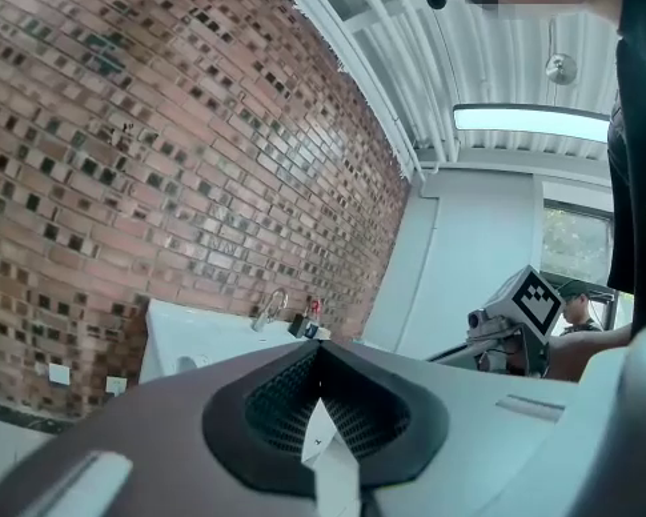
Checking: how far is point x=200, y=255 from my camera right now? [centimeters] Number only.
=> 74.2
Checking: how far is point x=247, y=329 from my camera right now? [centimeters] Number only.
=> 91.8
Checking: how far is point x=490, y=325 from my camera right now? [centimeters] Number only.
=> 17.7
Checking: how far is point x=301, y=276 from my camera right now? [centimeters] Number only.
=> 120.0
